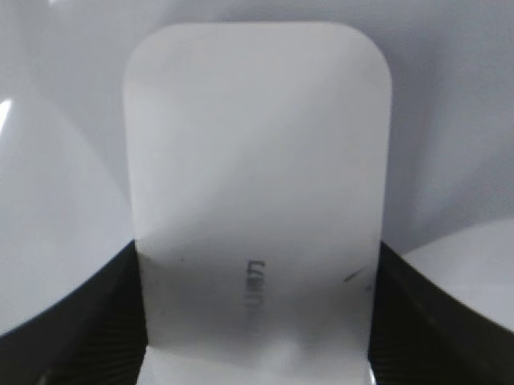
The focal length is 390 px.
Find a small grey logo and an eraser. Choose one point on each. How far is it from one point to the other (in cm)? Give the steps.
Small grey logo: pixel (253, 286), depth ≈ 10.1 cm
Eraser: pixel (259, 192), depth ≈ 9.5 cm
Gap across the image ≈ 2.4 cm
Depth gap = 10.1 − 9.5 = 0.6 cm
Total distance = √(gap across the image² + depth gap²) = √(2.4² + 0.6²) = 2.5 cm
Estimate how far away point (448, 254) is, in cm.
13.9
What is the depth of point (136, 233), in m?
0.100
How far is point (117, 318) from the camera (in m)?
0.086
